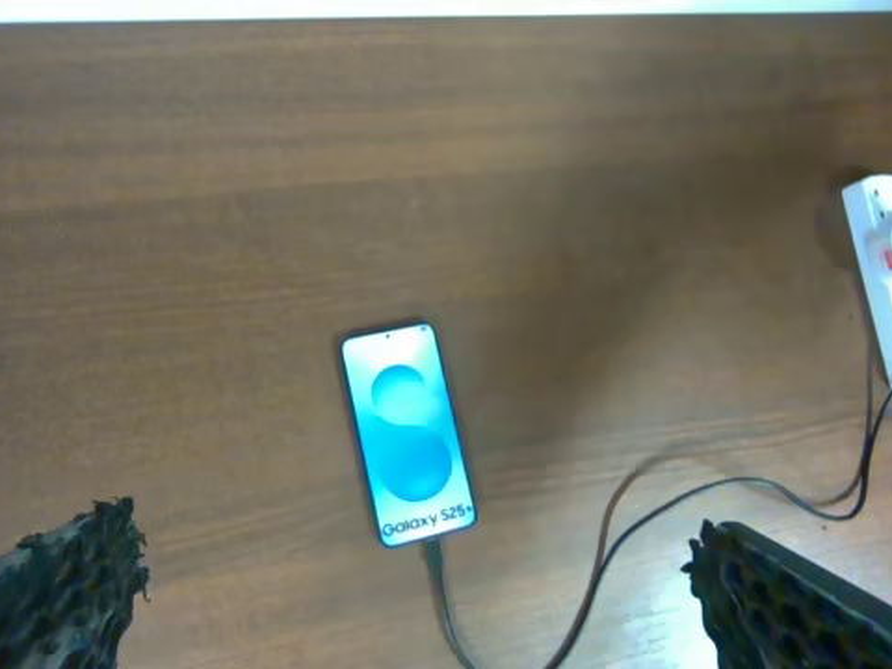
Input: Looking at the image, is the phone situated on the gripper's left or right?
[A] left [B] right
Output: [A] left
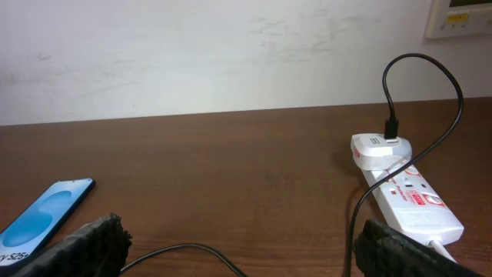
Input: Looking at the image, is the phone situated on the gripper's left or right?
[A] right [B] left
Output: [B] left
